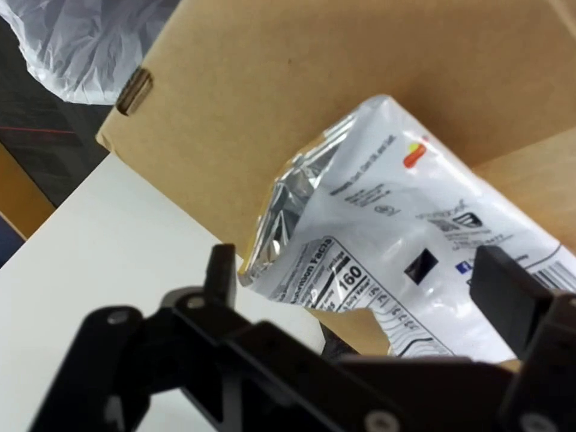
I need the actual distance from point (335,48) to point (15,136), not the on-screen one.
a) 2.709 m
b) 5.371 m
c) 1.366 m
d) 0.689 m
a
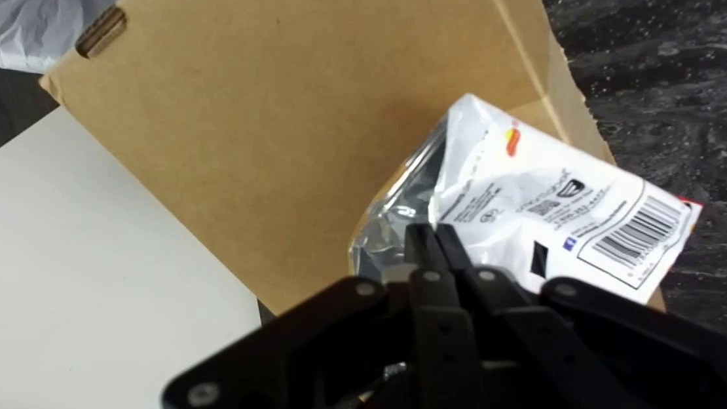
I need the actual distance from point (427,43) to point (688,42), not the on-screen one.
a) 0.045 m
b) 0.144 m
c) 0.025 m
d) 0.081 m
b
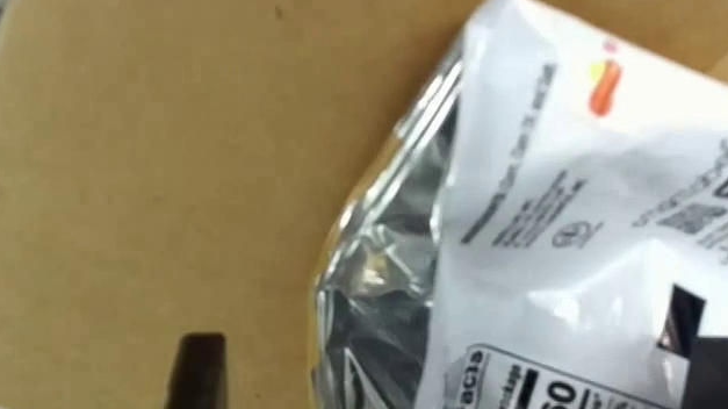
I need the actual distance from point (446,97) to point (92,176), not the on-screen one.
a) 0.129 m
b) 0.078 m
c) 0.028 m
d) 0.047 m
b
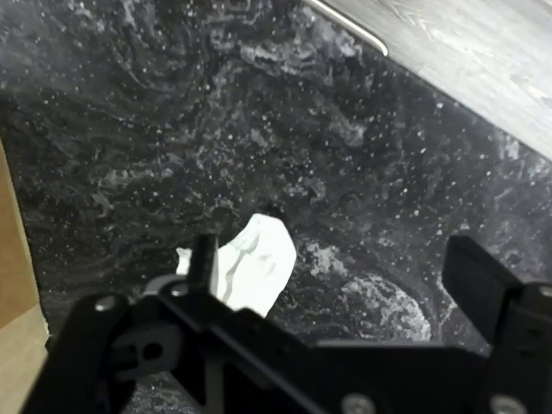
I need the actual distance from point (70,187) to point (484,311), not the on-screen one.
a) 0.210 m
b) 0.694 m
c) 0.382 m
a
